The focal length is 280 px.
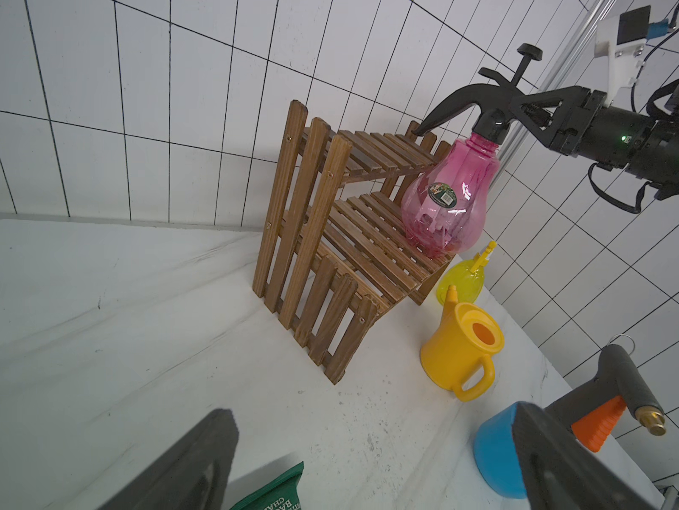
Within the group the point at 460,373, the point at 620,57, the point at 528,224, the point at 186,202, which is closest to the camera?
the point at 620,57

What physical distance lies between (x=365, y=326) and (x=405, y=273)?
113mm

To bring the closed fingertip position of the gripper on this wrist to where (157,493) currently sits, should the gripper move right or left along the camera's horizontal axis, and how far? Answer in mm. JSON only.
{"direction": "left", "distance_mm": 47}

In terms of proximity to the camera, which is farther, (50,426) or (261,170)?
(261,170)

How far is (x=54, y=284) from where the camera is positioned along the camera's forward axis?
39.2 cm

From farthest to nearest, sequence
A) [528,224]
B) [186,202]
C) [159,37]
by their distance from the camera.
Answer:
[528,224]
[186,202]
[159,37]

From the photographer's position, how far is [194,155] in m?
0.491

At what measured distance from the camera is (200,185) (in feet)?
1.731

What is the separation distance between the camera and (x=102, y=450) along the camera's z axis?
0.967 feet

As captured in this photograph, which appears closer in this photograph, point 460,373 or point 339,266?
point 339,266

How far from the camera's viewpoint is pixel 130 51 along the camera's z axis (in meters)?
0.376

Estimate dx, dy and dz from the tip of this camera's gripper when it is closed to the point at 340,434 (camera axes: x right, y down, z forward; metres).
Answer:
(-0.005, 0.170, 0.281)

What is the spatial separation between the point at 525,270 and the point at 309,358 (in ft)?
2.041

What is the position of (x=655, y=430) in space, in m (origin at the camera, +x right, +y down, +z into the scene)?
(0.297, 0.155, 0.243)

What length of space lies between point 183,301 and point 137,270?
0.083m

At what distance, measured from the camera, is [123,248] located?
1.521ft

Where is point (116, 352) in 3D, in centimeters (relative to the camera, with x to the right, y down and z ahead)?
(-26.0, 10.7, 35.9)

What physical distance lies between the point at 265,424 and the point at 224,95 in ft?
1.437

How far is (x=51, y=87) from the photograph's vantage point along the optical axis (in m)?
0.370

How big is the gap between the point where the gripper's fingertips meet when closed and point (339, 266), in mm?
282

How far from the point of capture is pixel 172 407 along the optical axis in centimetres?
33.7

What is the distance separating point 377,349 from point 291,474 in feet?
0.767

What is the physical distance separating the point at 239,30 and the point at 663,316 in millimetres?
886

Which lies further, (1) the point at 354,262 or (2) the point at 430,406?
(2) the point at 430,406

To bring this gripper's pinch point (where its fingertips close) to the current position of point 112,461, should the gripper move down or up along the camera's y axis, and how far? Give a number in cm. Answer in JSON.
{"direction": "down", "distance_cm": 13.4}

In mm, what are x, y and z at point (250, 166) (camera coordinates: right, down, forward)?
(-161, -153, 544)

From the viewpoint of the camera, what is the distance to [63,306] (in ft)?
1.239
